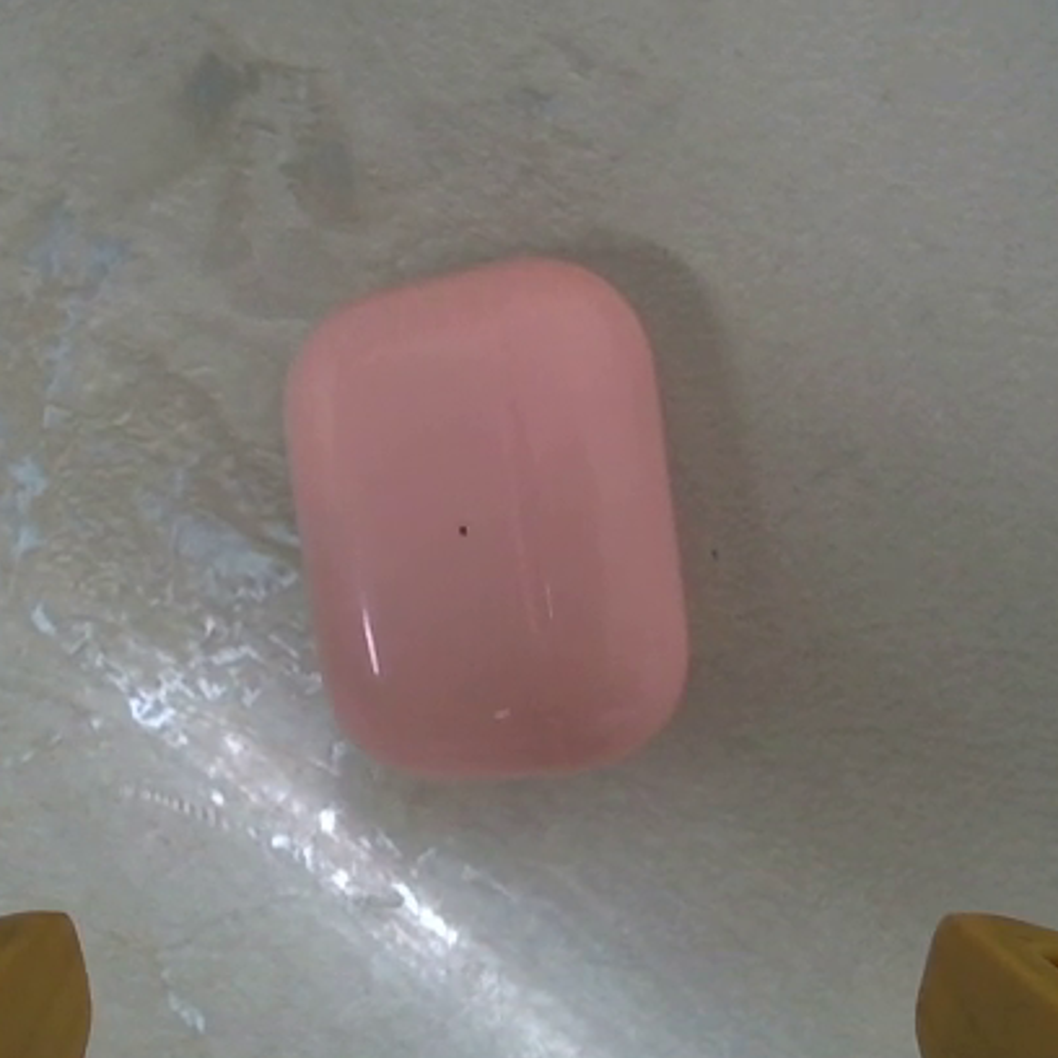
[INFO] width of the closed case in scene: 4 centimetres
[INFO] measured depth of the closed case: 11 centimetres
